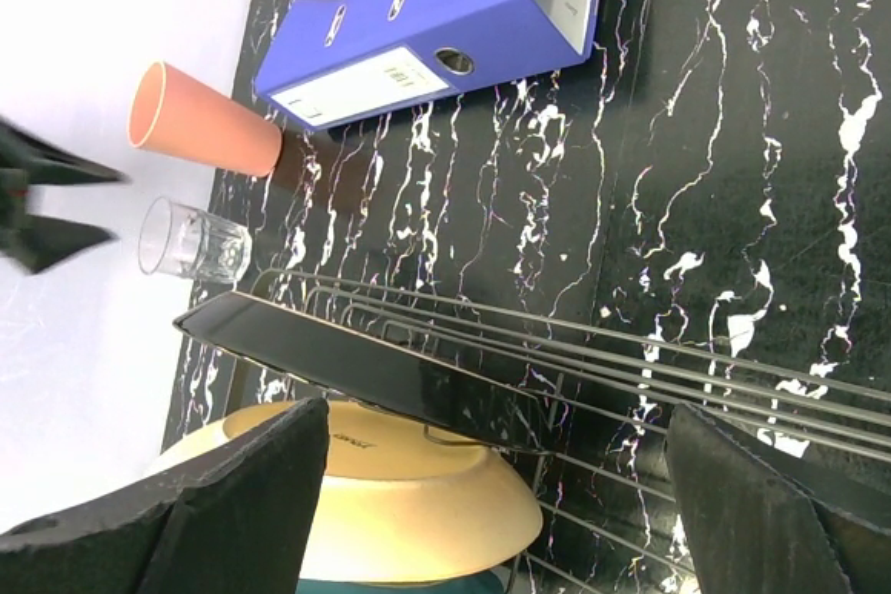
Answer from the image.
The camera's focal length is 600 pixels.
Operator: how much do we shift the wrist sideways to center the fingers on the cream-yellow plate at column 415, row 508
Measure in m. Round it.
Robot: 0.03 metres left
